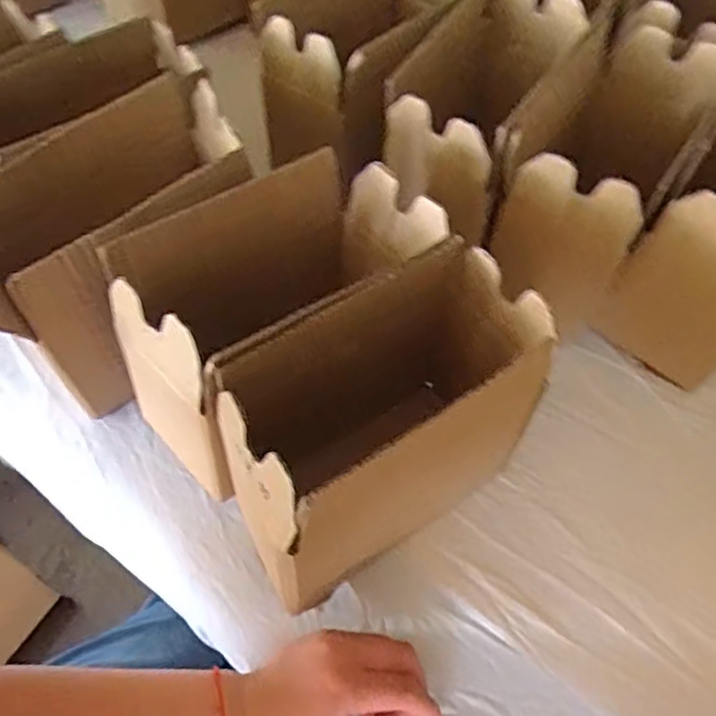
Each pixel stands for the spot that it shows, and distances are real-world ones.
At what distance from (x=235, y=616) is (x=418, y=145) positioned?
0.378 metres

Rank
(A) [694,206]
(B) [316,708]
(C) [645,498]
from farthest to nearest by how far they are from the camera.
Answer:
(C) [645,498], (A) [694,206], (B) [316,708]

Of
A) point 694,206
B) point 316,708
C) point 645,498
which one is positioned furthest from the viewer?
point 645,498

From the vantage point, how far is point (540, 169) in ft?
1.651

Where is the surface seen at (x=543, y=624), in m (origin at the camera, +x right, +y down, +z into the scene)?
(0.127, 0.182, 0.476)

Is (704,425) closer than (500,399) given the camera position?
No

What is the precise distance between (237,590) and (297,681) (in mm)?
95

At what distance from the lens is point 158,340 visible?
16.34 inches

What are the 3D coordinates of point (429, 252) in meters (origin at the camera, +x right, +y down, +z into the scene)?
(0.043, -0.064, 0.437)

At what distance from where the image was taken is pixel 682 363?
57.5 cm

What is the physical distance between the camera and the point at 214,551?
501 millimetres

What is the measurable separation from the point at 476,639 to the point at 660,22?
52.6 centimetres

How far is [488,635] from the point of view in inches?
18.36

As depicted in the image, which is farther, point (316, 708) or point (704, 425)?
point (704, 425)

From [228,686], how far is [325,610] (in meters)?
0.080

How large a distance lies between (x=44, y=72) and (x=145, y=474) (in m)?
0.346

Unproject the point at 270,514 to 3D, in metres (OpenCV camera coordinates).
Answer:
(-0.047, 0.084, 0.369)

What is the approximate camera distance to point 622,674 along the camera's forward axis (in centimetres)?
45.7

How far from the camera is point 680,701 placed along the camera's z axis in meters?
0.447

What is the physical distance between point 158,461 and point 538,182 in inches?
13.95

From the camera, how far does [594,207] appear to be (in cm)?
51.2

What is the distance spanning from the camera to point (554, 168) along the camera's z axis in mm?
501

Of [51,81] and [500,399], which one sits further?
[51,81]
